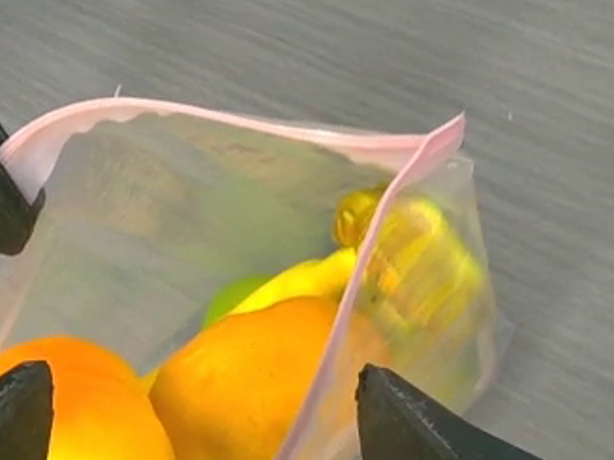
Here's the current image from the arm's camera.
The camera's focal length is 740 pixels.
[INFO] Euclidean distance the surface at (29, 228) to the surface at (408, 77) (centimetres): 37.6
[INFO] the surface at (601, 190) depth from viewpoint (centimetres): 46.2
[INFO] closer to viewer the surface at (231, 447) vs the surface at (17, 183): surface at (17, 183)
